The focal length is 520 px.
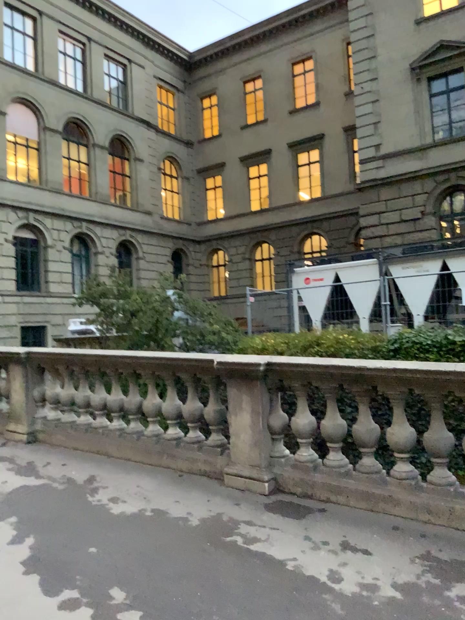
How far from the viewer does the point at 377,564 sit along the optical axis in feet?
9.64

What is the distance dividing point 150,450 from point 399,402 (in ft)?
8.13

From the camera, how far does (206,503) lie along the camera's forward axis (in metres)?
3.90

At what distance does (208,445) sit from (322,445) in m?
1.19

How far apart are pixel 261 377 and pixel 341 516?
46.7 inches

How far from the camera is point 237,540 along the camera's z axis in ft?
10.8

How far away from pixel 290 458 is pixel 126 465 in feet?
5.66

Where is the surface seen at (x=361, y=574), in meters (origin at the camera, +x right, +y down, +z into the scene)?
(0.71, 1.49, 2.85)

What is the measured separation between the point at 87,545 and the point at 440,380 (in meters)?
2.54

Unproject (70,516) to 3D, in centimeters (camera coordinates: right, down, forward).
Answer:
(-117, 155, 376)

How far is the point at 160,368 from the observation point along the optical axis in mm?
4867

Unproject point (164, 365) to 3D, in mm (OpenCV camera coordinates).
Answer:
(-624, 583, 4820)

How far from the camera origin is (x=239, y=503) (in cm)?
387

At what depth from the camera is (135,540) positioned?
3.34 m

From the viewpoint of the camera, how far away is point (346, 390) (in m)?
3.83

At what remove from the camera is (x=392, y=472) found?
364cm

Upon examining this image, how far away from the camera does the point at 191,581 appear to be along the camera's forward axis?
2.84 meters
